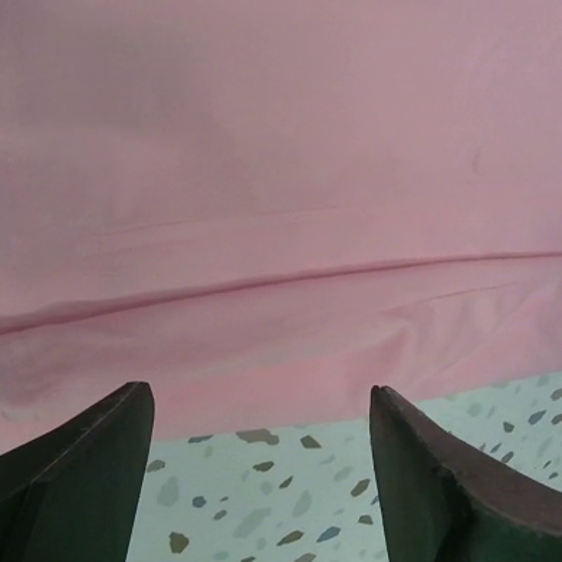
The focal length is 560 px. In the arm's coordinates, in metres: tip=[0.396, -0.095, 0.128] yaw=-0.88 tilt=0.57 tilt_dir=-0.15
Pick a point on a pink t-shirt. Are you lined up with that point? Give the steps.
Pink t-shirt: pixel (268, 187)
Going straight down, the gripper lands at: (155, 247)
Error right in the picture ≈ 0.052 m
Error up in the picture ≈ 0.021 m
Picture right, in the arm's axes = (cos(yaw), sin(yaw)) = (cos(-0.88), sin(-0.88)) = (0.637, -0.771)
Picture up, in the arm's axes = (-sin(yaw), cos(yaw)) = (0.771, 0.637)
Move = error right × picture right + error up × picture up = 0.052 × (0.637, -0.771) + 0.021 × (0.771, 0.637) = (0.049, -0.027) m
New position = tip + move = (0.396, -0.095) + (0.049, -0.027) = (0.445, -0.122) m
Length of the move = √(0.049² + (-0.027)²) = 0.056 m
Lined up (within 0.02 m)? 0.056 ≥ 0.02, so no
